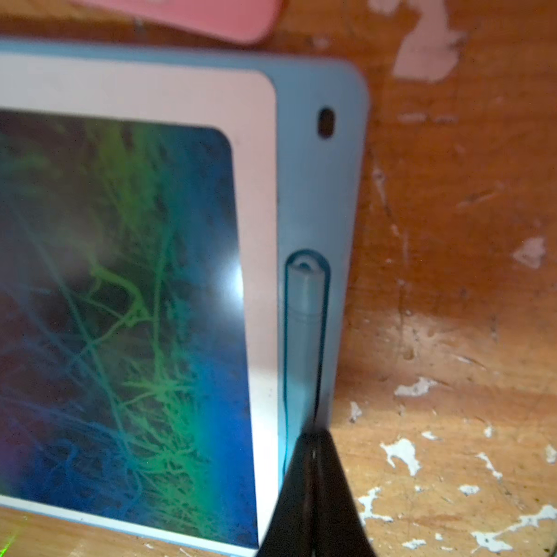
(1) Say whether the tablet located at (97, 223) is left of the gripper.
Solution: Yes.
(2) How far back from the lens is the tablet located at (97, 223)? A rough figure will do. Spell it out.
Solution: Seven centimetres.
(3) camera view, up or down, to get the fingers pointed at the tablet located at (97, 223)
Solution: Up.
